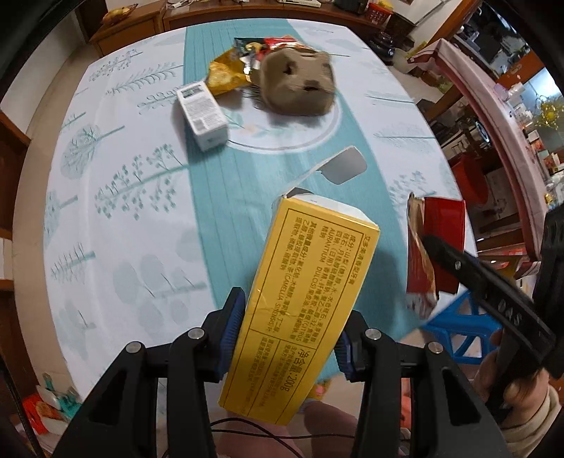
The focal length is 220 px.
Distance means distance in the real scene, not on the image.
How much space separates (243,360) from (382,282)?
0.620 feet

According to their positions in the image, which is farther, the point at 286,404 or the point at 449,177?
the point at 449,177

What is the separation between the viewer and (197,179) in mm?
206

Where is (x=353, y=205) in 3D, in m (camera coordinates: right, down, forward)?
(0.081, -0.037, 0.231)

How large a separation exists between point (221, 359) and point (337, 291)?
0.166 feet

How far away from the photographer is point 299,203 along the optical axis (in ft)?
0.260

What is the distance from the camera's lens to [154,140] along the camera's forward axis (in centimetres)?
20.5

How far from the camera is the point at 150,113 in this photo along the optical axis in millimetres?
210

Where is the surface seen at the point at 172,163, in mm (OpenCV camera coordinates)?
(-118, -81, 204)

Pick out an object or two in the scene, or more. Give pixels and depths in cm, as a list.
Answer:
- yellow box [303,307]: 8.0 cm

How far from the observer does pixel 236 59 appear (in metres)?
0.197

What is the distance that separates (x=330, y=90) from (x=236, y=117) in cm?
11.5

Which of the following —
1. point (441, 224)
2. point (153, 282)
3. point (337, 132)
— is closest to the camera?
point (441, 224)

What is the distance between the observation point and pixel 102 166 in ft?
0.617

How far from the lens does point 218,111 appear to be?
188 millimetres

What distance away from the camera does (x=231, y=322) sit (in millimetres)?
87

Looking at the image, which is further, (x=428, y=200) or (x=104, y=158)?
(x=104, y=158)

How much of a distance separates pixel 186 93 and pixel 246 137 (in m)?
0.090
